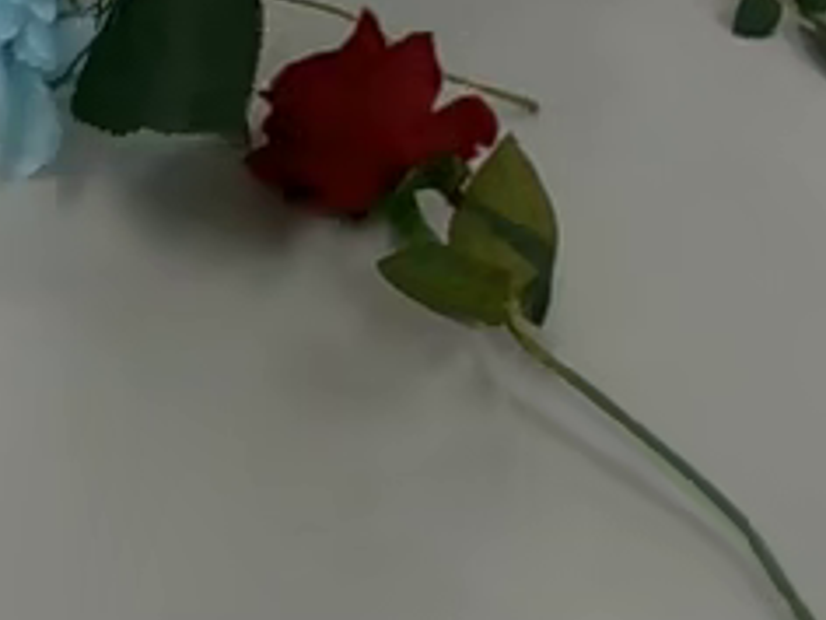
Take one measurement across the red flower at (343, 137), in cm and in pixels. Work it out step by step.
Actual span ≈ 7.7 cm
Edges: (272, 187), (438, 71)
Span in the image = √((438 - 272)² + (187 - 71)²) = 203 px
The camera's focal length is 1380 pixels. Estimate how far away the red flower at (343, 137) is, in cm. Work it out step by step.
Distance = focal length · actual span / span in the image = 1380 · 7.7 / 203 = 52.3 cm
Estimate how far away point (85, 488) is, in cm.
44.0
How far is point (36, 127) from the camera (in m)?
0.495
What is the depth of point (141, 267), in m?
0.502
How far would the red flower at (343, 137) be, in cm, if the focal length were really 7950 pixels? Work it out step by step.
Distance = focal length · actual span / span in the image = 7950 · 7.7 / 203 = 301.6 cm
